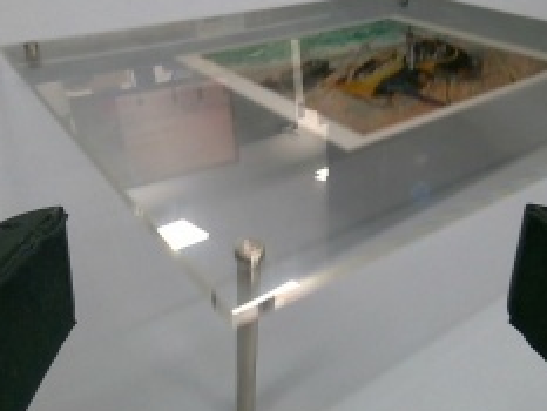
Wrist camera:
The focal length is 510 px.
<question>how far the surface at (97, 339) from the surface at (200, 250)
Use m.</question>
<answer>0.065 meters</answer>
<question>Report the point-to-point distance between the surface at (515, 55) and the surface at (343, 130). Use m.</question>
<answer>0.148 meters</answer>
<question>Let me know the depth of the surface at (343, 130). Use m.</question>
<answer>0.202 meters</answer>
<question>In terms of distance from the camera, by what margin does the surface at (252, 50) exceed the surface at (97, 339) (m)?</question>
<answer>0.111 meters</answer>
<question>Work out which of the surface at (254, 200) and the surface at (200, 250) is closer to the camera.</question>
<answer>The surface at (200, 250)</answer>
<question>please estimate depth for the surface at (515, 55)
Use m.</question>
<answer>0.291 meters</answer>
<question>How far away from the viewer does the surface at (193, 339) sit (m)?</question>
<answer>0.182 meters</answer>
